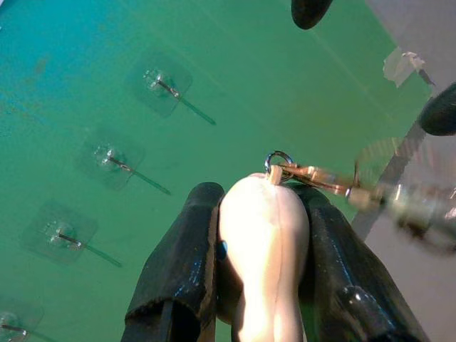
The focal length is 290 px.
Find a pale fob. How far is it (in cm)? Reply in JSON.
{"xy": [263, 226], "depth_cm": 6.5}
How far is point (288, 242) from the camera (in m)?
0.07
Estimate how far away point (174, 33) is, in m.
0.30
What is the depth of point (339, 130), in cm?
38.9
